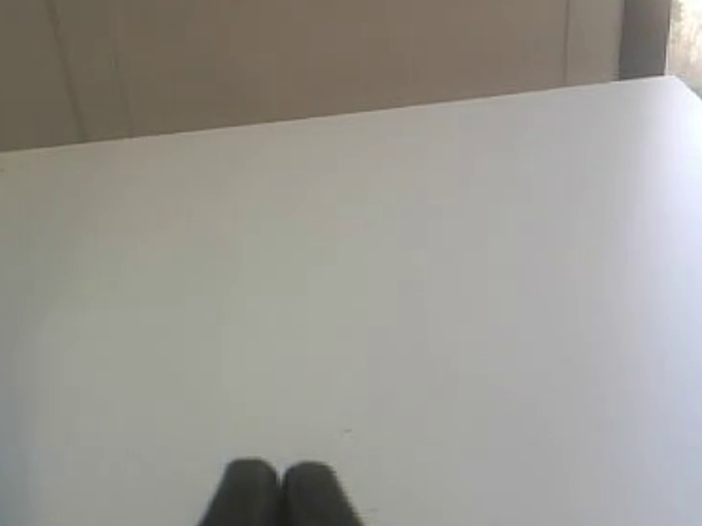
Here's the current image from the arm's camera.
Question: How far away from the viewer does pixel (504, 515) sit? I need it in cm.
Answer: approx. 35.8 cm

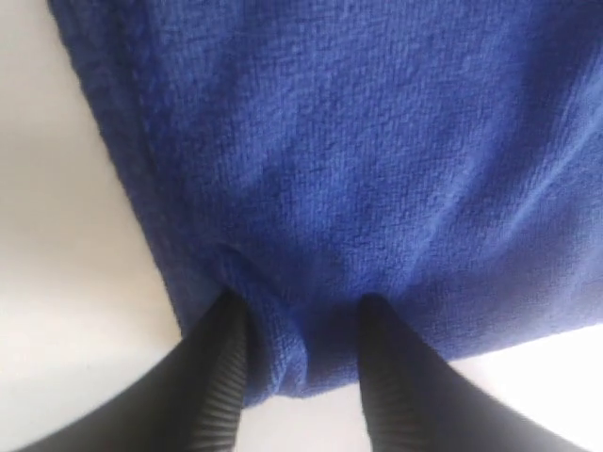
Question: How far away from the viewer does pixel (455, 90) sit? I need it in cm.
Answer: approx. 9.6 cm

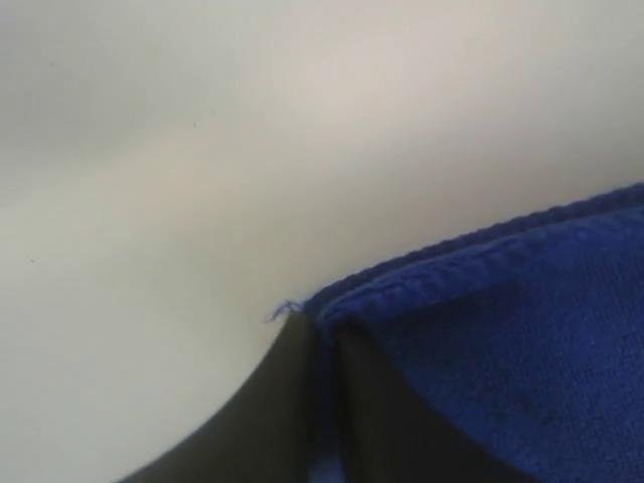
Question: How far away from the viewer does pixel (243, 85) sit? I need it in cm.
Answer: approx. 16.1 cm

